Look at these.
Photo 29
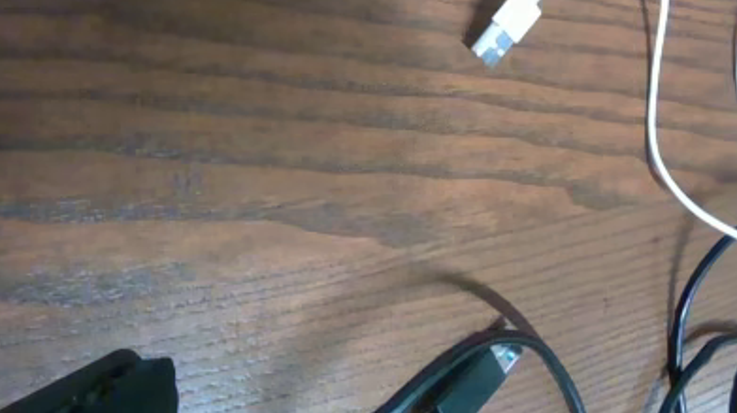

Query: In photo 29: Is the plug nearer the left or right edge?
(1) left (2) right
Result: 2
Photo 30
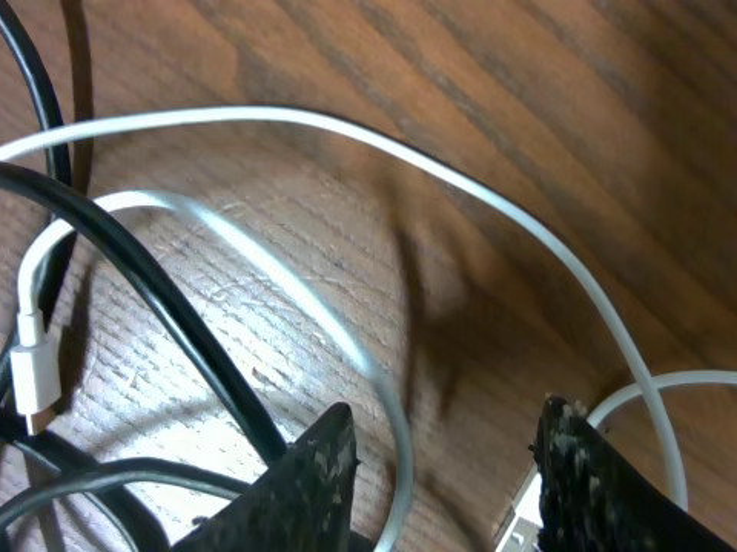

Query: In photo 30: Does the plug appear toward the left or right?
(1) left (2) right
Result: 1
